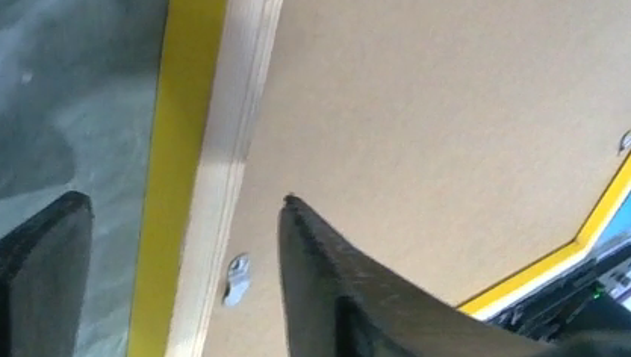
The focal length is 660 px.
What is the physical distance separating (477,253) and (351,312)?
0.28 m

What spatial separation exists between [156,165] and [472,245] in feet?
0.70

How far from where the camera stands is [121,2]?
0.13 meters

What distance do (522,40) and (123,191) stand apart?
154mm

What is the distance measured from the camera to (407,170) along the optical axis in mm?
247

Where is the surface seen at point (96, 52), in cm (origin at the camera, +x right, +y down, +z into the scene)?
(-4.7, -2.7, 13.4)

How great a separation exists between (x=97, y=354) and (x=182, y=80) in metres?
0.11

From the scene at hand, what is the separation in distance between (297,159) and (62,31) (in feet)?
0.29

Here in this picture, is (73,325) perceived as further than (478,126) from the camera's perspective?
No

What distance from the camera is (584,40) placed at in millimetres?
278

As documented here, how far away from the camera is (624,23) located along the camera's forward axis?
293 mm

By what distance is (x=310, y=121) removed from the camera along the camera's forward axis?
0.19 metres

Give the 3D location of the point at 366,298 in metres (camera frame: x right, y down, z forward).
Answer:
(0.006, 0.016, 0.090)

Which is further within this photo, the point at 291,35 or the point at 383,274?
the point at 291,35

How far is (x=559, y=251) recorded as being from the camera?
1.468ft

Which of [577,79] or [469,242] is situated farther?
[469,242]

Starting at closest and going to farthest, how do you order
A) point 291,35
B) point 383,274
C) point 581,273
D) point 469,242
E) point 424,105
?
point 383,274, point 291,35, point 424,105, point 469,242, point 581,273

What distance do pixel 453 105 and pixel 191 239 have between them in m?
0.11

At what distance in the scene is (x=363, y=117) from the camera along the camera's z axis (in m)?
0.21

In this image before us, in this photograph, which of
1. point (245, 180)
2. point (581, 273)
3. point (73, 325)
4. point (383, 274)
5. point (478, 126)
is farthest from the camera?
point (581, 273)

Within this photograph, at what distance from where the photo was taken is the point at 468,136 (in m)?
0.26

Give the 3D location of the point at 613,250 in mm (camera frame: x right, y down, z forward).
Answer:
(248, 59, 605)

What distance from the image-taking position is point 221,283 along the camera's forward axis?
206mm
